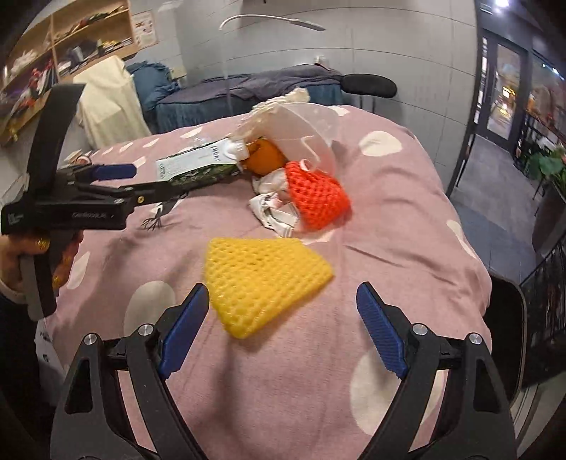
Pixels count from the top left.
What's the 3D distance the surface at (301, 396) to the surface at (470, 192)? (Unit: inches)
87.4 inches

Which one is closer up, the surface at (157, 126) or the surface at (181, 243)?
the surface at (181, 243)

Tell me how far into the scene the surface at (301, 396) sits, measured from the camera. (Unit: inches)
3.8 inches

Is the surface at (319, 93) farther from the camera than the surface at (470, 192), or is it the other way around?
the surface at (470, 192)

